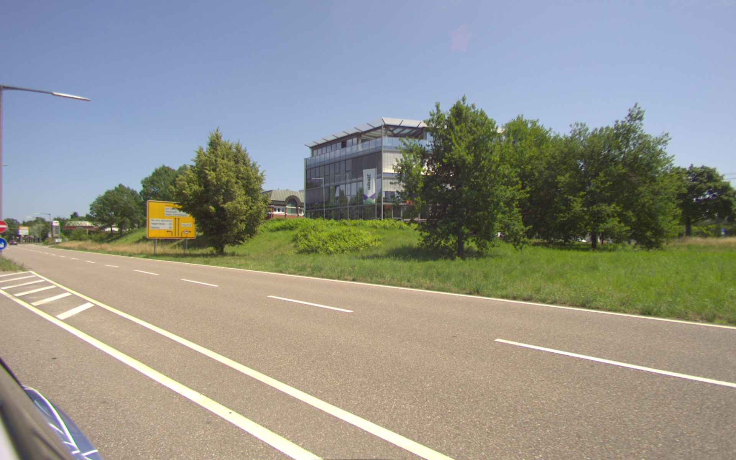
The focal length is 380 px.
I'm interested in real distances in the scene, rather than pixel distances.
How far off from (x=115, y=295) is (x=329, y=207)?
151ft

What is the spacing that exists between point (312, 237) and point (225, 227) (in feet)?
24.3

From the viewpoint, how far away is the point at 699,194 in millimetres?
44824

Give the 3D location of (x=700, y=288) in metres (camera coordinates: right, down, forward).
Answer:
(8.04, 1.39, 9.10)

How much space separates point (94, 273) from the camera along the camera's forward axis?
685 inches

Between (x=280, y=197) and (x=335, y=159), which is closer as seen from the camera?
(x=335, y=159)

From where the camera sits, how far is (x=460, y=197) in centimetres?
2268

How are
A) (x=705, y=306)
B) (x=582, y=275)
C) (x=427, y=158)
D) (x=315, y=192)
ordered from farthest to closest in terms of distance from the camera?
1. (x=315, y=192)
2. (x=427, y=158)
3. (x=582, y=275)
4. (x=705, y=306)

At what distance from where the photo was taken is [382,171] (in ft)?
157

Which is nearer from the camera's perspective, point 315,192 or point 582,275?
point 582,275

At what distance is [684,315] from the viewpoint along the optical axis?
21.6ft

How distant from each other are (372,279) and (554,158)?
26.8 meters

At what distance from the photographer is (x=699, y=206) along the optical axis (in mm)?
44579

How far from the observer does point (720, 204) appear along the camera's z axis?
4371 cm

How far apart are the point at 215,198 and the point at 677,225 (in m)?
34.9

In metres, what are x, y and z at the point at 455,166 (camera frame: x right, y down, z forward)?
(5.98, -3.88, 24.49)

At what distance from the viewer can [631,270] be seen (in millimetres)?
13660

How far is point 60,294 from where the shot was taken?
1075cm

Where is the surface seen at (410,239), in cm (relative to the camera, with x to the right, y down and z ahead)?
(413, 86, 3266)

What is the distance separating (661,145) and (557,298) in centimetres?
2842

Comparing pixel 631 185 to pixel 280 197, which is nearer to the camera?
pixel 631 185

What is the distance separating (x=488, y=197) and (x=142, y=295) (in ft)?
61.2

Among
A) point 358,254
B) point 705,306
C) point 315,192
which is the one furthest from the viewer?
point 315,192
